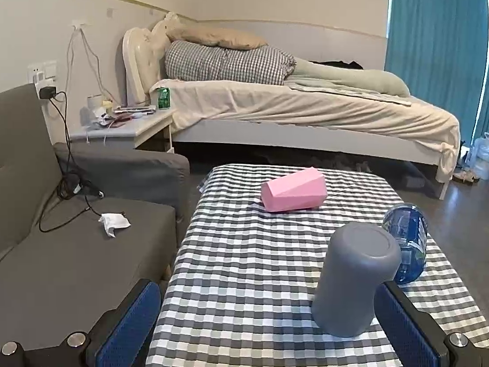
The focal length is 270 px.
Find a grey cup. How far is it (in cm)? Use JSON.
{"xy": [354, 280], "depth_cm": 21.3}
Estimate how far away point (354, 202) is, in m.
0.494
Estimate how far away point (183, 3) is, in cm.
193.9
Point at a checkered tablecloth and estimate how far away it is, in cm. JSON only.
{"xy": [259, 346], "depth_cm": 23.7}
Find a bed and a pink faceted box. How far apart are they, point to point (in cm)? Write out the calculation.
Bed: at (299, 102), depth: about 143.7 cm
Pink faceted box: at (294, 190), depth: about 42.7 cm
Offset across the image: about 56.7 cm
Depth offset = 143.7 - 42.7 = 101.0 cm
Distance = sqrt(offset across the image^2 + depth offset^2) = sqrt(56.7^2 + 101.0^2) = 115.8 cm
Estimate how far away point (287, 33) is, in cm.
244.5
